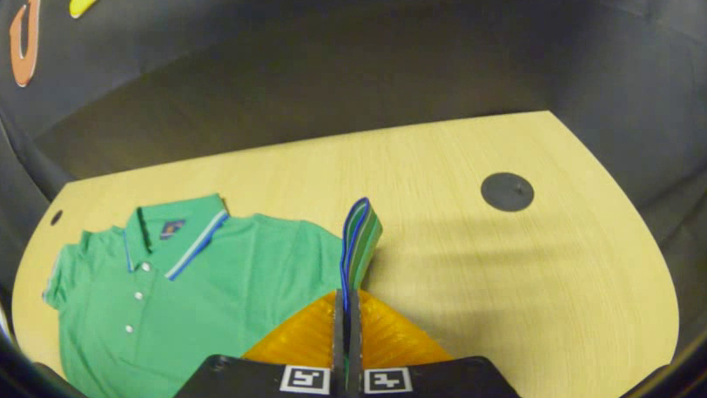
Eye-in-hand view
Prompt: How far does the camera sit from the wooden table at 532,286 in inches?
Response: 6.9 in

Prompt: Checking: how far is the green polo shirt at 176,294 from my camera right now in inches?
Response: 8.6 in

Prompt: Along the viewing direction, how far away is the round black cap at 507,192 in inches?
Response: 9.7 in

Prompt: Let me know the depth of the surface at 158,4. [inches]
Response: 6.5 in

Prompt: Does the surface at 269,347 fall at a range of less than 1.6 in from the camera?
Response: No

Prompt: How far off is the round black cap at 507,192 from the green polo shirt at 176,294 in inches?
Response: 13.6 in

